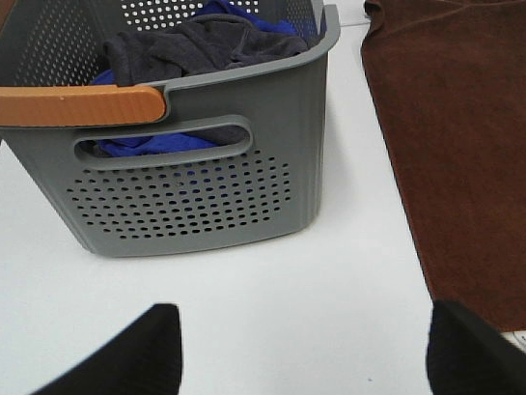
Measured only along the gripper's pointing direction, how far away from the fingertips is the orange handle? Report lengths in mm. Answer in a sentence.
Projected onto the approach axis, the distance from the fingertips to the orange handle comes to 189 mm.
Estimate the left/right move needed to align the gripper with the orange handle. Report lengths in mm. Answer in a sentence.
Taken left-right from the claw, the orange handle is located 131 mm left.
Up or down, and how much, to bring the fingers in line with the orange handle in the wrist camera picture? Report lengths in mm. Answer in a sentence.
Measured in the wrist cam image, the orange handle's vertical distance from the end effector's aim line is 31 mm up.
